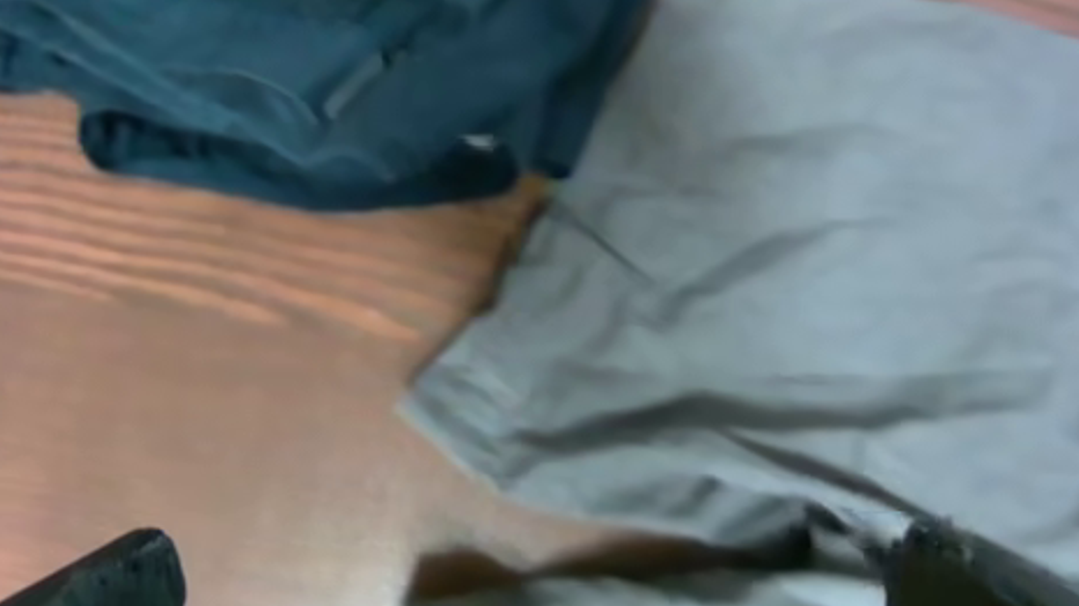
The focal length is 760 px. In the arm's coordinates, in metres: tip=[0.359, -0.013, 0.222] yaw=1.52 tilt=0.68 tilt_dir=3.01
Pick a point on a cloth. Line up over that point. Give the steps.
Cloth: pixel (285, 31)
Going straight down, the gripper lands at: (496, 500)
Offset right in the picture ≈ -0.085 m
Offset up in the picture ≈ 0.173 m
Picture right, in the arm's axes = (cos(yaw), sin(yaw)) = (cos(1.52), sin(1.52)) = (0.051, 0.999)
Picture up, in the arm's axes = (-sin(yaw), cos(yaw)) = (-0.999, 0.051)
Move = offset right * picture right + offset up * picture up = -0.085 * (0.051, 0.999) + 0.173 * (-0.999, 0.051) = (-0.177, -0.076) m
Goal = tip + move = (0.359, -0.013) + (-0.177, -0.076) = (0.182, -0.089) m
Length of the move = sqrt((-0.177)^2 + (-0.076)^2) = 0.193 m
Lined up to begin with (within 0.02 m)? 0.193 >= 0.02, so no
